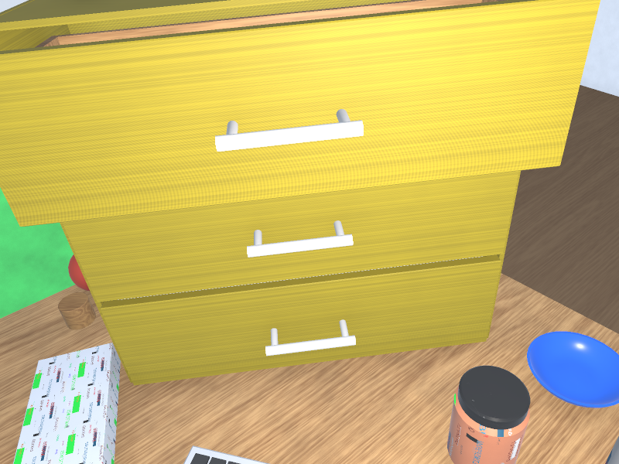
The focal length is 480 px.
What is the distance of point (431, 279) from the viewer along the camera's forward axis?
547 mm

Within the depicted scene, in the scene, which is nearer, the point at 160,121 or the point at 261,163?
the point at 160,121

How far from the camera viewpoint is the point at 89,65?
32.5cm

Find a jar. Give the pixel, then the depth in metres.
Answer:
(488,417), 0.424 metres

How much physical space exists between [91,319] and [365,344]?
0.402 m

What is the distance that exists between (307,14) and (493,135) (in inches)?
8.97

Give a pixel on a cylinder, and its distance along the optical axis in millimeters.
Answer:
[76, 311], 682 millimeters

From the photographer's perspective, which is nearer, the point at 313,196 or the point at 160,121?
the point at 160,121

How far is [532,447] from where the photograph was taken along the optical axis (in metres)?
0.504

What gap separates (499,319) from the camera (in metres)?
0.655

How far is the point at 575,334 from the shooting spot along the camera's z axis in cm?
59.2

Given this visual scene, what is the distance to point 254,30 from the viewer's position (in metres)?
0.322

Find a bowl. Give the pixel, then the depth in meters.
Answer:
(576,368), 0.575 meters

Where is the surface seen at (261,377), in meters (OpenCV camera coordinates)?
(-0.060, 0.181, 0.605)

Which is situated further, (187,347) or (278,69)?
(187,347)

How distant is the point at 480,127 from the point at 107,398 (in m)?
0.486

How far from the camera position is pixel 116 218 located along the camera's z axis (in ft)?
1.523

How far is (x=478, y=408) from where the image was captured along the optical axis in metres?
0.431

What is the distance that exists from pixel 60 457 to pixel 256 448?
0.653ft

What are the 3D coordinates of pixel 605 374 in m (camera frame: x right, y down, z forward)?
(0.344, 0.166, 0.562)
